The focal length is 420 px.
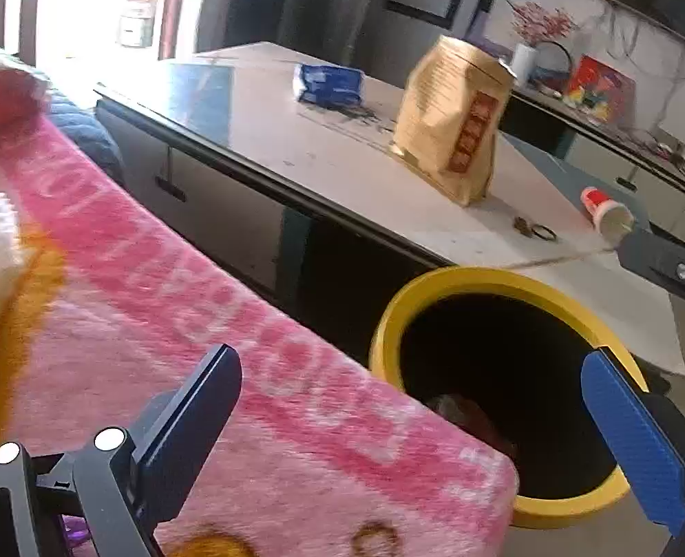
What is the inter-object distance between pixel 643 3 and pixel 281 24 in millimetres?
1795

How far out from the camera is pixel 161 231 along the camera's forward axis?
0.290 meters

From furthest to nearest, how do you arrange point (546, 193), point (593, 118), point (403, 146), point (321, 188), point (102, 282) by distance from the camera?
point (593, 118) > point (546, 193) > point (403, 146) > point (321, 188) > point (102, 282)

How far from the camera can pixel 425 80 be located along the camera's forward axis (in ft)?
2.183

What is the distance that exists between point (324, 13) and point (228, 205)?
5.306 ft

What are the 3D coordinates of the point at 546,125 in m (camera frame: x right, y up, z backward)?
(0.864, 0.650, -1.573)

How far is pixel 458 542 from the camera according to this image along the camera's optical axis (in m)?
0.171

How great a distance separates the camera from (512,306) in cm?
43.1

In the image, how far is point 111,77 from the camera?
839 mm

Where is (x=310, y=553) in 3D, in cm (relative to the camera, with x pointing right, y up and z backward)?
(-1.9, -12.2, -15.9)

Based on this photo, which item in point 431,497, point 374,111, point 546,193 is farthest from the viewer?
point 374,111

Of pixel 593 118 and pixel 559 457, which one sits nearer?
pixel 559 457

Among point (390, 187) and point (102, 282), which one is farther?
point (390, 187)

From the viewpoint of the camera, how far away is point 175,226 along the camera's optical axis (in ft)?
2.865

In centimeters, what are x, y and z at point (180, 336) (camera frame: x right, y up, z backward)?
(-9.5, -3.5, -23.3)

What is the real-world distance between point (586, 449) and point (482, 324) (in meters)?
0.184

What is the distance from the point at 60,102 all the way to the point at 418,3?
6.612 feet

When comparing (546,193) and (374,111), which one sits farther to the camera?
(374,111)

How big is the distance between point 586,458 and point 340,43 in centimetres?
211.0

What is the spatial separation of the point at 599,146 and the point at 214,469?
1.869m

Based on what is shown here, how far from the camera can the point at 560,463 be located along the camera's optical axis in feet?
1.305

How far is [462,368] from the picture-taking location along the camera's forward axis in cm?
49.3

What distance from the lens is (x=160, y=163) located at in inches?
31.11
